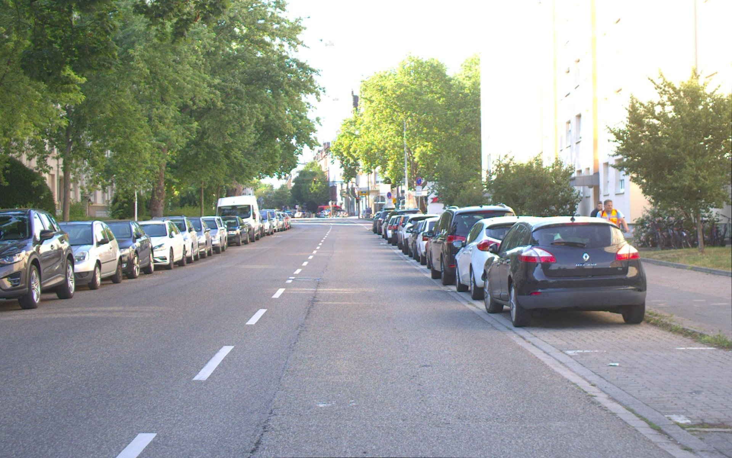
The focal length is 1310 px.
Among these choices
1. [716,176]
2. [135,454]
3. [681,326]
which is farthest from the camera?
[716,176]

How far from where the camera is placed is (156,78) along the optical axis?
149ft

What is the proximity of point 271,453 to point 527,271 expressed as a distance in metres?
9.52

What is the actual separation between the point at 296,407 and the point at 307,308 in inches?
430

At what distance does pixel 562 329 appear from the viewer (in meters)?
17.6

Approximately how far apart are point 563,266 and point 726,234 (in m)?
26.8

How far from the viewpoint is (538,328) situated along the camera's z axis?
17741 mm

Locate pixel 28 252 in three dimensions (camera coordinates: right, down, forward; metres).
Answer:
(-5.34, 0.44, 20.84)

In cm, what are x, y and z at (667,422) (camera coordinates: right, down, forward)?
(225, 146, 968)

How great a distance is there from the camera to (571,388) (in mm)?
11549

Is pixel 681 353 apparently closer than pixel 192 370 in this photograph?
No

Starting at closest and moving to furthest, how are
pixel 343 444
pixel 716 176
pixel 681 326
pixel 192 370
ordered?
1. pixel 343 444
2. pixel 192 370
3. pixel 681 326
4. pixel 716 176

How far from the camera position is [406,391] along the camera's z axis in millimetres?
11571

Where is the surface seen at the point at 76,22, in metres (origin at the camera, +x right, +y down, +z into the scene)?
(-6.08, -4.24, 27.62)

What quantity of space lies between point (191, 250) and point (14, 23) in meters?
8.71

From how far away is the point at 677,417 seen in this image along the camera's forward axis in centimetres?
984

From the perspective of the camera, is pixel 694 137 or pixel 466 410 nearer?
pixel 466 410

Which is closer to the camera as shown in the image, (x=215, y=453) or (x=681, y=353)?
(x=215, y=453)

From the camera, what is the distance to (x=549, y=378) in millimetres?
12247

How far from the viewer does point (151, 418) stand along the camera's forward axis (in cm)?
980

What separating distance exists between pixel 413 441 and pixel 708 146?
26242 mm

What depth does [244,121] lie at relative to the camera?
250 feet

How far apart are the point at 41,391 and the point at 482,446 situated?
428 centimetres
